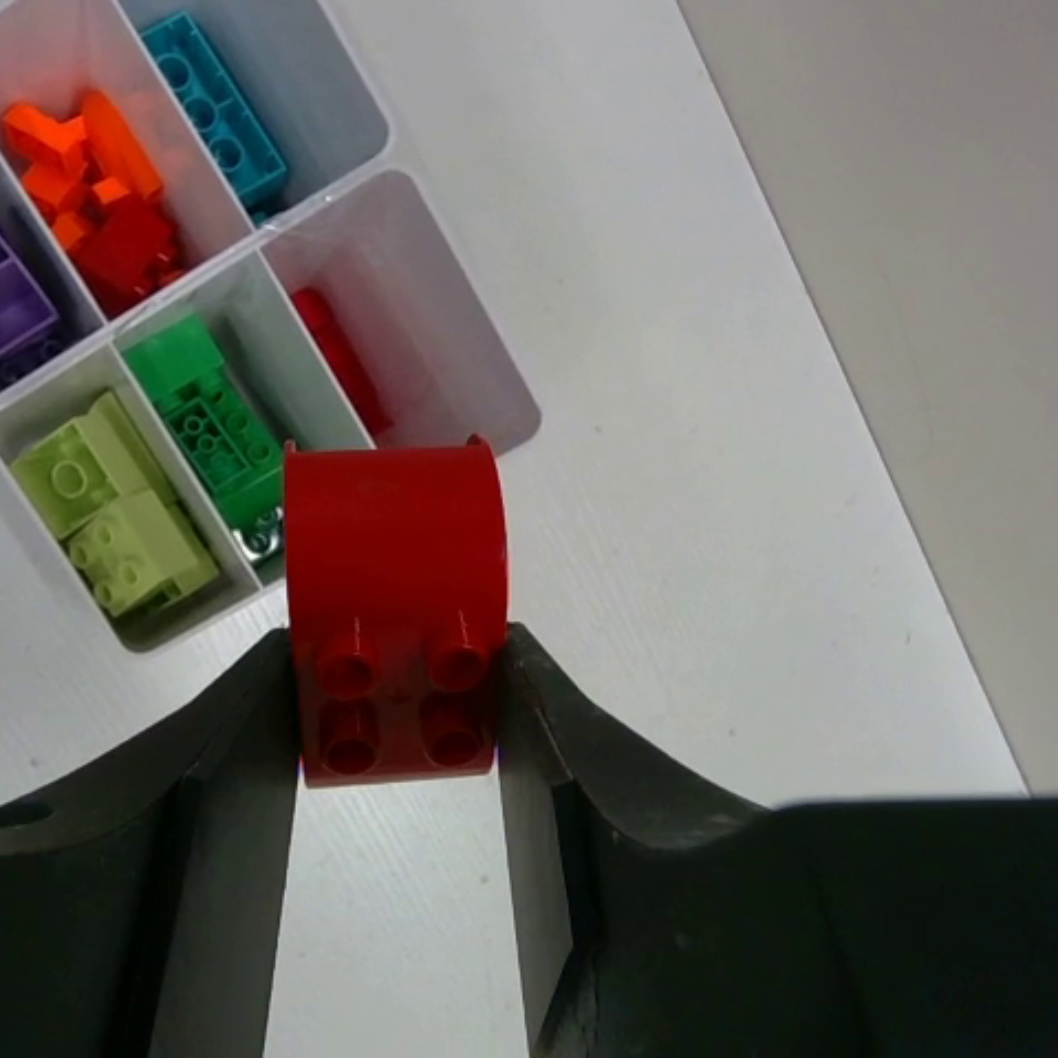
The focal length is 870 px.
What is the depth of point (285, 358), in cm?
29.4
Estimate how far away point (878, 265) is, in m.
0.438
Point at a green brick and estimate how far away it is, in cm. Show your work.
Location: (142, 556)
Edge pixels: (90, 586), (189, 524)
Apparent span = √((189 - 90)² + (586 - 524)²) = 117 px
True span ≈ 4.0 cm
Depth = focal length × true span / apparent span = 870 × 4.0 / 117 = 29.7 cm
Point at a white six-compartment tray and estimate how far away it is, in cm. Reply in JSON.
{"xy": [355, 232], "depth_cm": 29.9}
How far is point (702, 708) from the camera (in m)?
0.447
